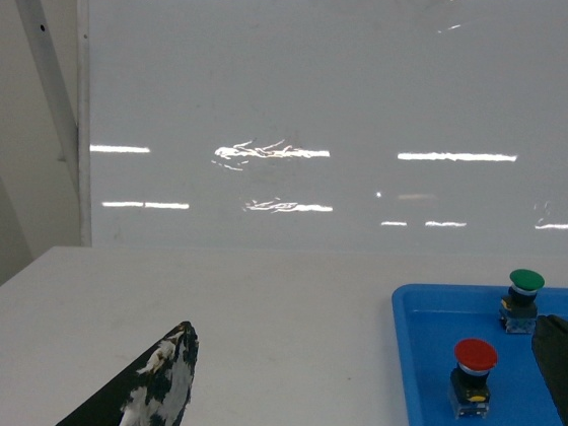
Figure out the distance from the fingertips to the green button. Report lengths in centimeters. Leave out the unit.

45

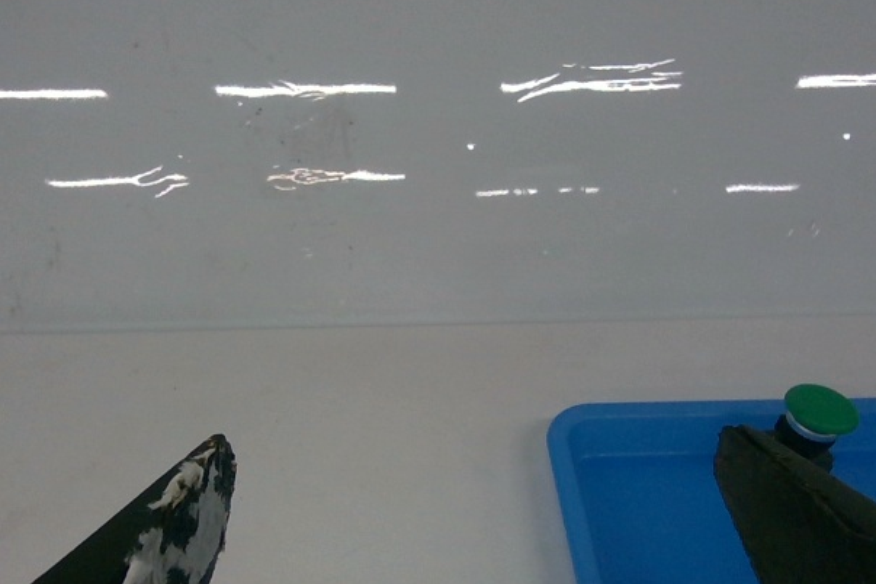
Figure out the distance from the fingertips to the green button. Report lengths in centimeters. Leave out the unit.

33

